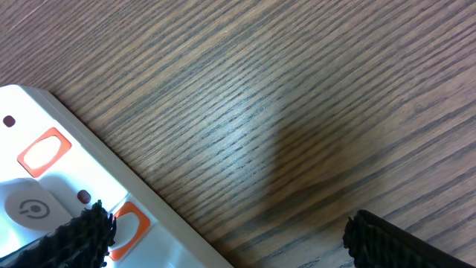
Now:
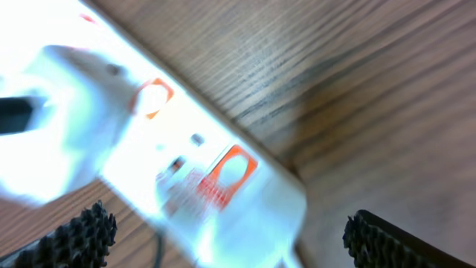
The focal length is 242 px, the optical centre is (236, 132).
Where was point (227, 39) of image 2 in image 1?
[208, 155]
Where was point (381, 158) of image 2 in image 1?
out of view
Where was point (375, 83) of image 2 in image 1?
[366, 209]
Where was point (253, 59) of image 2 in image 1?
[236, 177]
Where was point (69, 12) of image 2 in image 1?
[34, 127]
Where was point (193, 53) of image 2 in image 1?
[171, 167]
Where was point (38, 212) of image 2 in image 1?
out of view
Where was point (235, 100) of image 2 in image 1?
[216, 221]
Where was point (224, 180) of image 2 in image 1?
out of view
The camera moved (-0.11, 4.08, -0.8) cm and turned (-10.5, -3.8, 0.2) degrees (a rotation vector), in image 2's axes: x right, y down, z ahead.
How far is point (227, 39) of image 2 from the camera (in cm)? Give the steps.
In image 1: (208, 155)
Lens distortion: small
Without the rotation = (208, 155) rotated by (10.5, 3.8, -0.2) degrees = (224, 111)
Disparity in y = 111 - 39 = 72 px
Pixels from centre = 111 - 132 = -21 px
Depth = (focal length · move down - pixels from centre · move ahead) / disparity = (242 · 4.08 - (-21) · (-0.8)) / 72 = (987.36 - 16.8) / 72 = 970.56 / 72 = 13.5 cm
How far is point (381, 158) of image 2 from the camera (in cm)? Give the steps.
In image 1: out of view, so can't triangulate
Depth ≈ 12.7 cm
